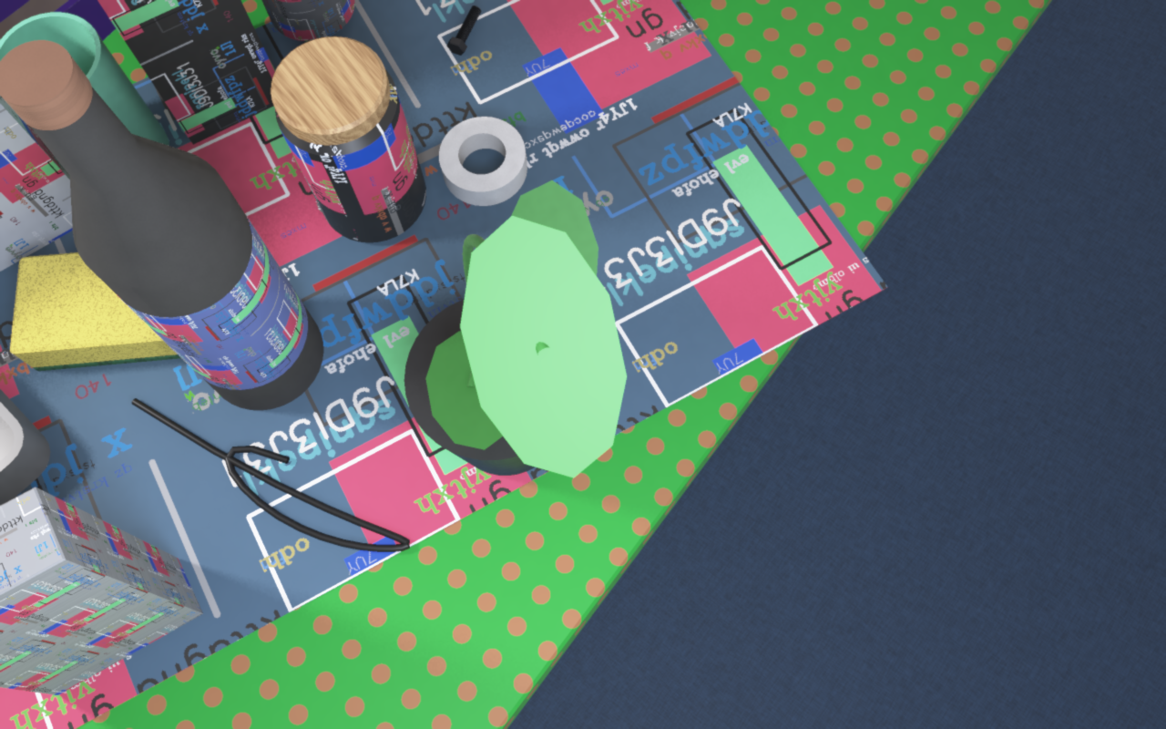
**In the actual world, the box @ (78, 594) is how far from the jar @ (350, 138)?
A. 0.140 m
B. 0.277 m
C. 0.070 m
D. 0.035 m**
B.

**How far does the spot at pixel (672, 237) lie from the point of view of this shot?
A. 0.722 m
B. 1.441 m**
A.

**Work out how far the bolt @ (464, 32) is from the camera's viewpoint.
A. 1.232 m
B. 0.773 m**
B.

